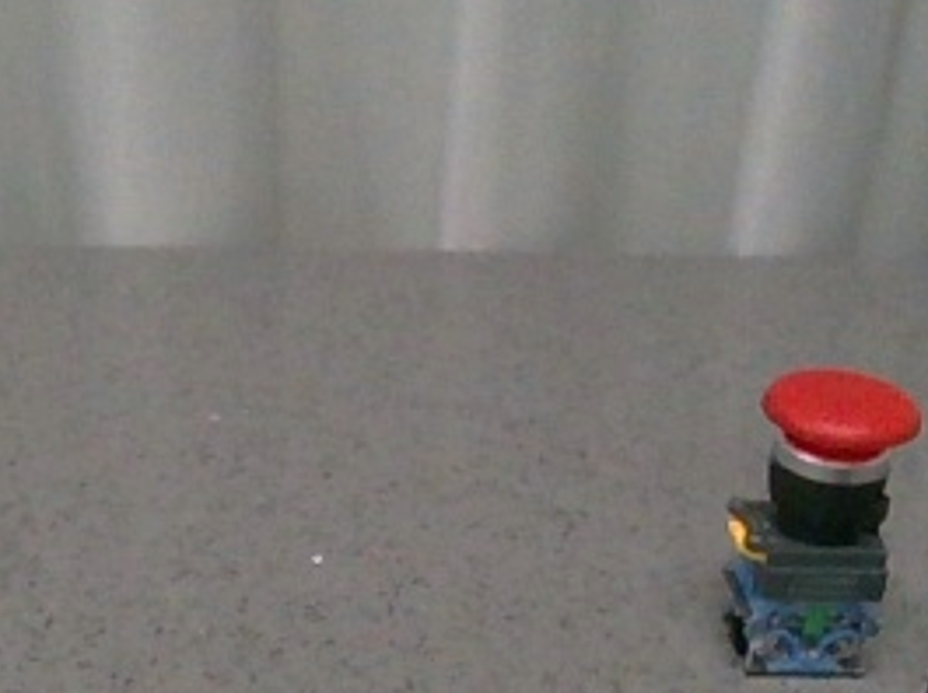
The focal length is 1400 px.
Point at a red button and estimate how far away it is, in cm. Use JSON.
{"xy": [835, 414], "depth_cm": 34.3}
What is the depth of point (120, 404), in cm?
52.7
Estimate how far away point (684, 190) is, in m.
0.677
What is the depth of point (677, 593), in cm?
41.3
